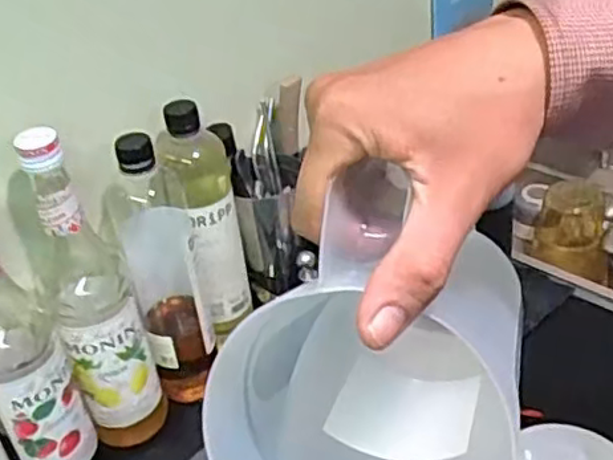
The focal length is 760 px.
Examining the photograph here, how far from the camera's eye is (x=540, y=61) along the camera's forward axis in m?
0.288

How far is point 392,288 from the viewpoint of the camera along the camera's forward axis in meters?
0.265

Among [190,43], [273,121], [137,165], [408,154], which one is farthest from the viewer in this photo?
[190,43]

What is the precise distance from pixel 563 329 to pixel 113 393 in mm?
458

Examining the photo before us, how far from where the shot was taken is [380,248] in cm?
30.3

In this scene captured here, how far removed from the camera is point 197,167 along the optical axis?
2.215 feet

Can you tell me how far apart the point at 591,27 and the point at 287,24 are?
4.071 ft

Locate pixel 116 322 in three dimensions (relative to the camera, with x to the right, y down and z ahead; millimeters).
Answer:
(-160, 78, 645)

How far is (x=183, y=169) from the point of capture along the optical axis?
0.667 meters

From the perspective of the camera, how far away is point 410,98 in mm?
282

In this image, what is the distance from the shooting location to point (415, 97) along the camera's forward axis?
0.925 feet

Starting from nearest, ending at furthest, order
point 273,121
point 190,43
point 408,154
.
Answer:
point 408,154 < point 273,121 < point 190,43

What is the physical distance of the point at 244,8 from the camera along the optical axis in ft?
4.568

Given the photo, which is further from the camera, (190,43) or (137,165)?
(190,43)

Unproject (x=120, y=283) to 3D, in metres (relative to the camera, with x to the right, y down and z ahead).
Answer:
(-0.157, 0.045, 0.647)

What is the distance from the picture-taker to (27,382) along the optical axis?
0.593 m

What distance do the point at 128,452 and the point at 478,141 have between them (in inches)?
21.76

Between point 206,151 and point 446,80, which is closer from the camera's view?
point 446,80

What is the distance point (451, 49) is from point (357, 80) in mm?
41

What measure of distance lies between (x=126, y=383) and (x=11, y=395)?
10.6 centimetres

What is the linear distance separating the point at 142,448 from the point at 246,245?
218mm

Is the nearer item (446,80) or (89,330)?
(446,80)

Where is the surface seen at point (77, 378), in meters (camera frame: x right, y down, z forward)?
(-0.197, 0.128, 0.663)
